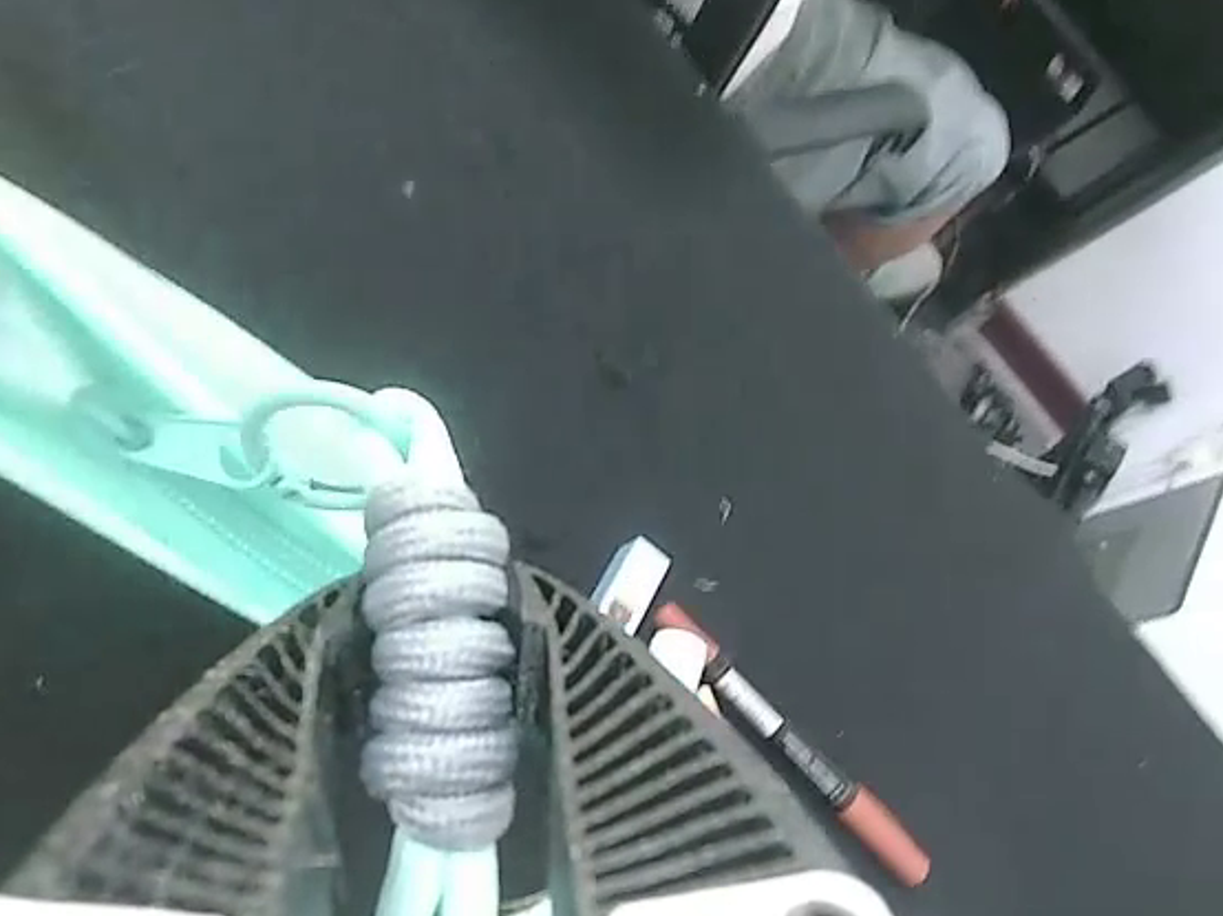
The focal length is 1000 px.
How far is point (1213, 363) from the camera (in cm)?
157.5
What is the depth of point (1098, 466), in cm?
156.0
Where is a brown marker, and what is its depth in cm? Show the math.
Location: (851, 800)
Edge pixels: (659, 609), (926, 876)
Span in the image = sqrt((926 - 659)^2 + (876 - 609)^2) = 378 px
True span ≈ 13.8 cm
Distance = focal length * true span / span in the image = 1000 * 13.8 / 378 = 36.5 cm
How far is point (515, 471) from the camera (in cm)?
36.5
